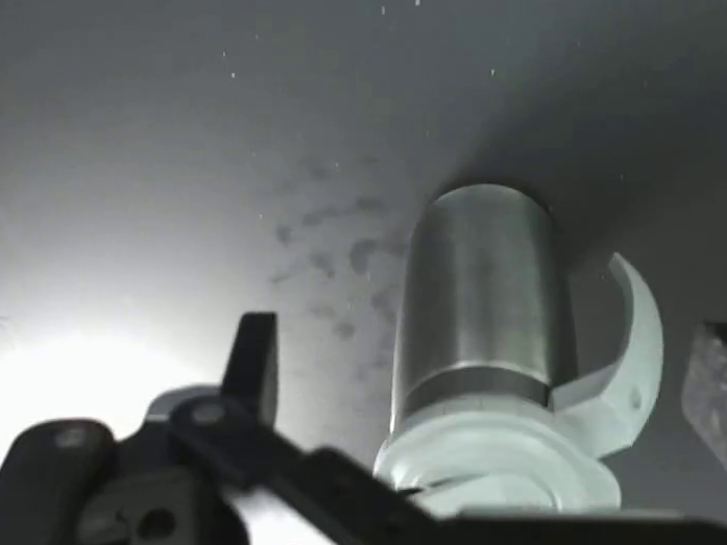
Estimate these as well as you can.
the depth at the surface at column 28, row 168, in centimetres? about 52.1 centimetres
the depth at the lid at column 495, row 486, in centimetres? about 28.1 centimetres
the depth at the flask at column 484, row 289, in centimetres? about 36.3 centimetres
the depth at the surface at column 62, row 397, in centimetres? about 61.2 centimetres
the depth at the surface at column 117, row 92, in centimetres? about 48.7 centimetres
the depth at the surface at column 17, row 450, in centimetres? about 10.4 centimetres
